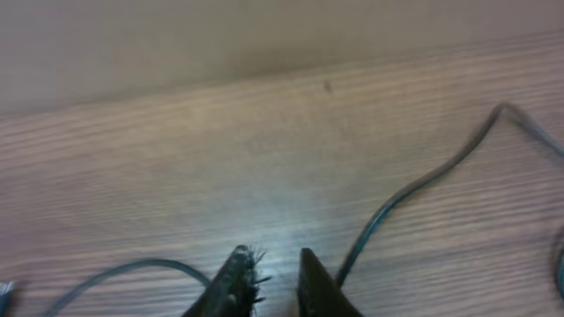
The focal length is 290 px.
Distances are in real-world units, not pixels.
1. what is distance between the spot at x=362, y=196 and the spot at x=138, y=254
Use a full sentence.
Measured point to point, the spot at x=362, y=196 and the spot at x=138, y=254 are 5.9 inches apart.
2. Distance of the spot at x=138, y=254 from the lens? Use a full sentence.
The spot at x=138, y=254 is at a depth of 7.1 inches.
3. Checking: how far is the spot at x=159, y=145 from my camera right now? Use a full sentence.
The camera is separated from the spot at x=159, y=145 by 8.6 inches.
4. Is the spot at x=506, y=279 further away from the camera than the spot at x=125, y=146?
Nope
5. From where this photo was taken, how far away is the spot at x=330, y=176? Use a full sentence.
The distance between the lens and the spot at x=330, y=176 is 7.9 inches.
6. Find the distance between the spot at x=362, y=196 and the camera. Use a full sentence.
The depth of the spot at x=362, y=196 is 7.6 inches.
